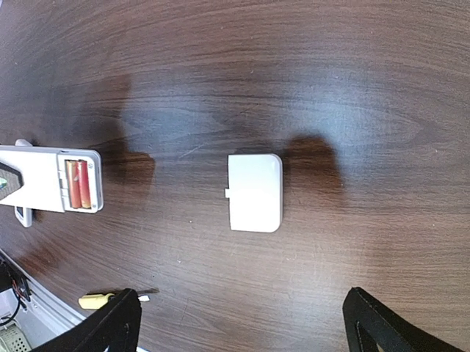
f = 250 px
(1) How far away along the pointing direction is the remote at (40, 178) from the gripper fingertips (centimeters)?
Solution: Roughly 8.3 cm.
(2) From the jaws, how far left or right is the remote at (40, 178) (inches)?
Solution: Probably 6.5 in to the left.
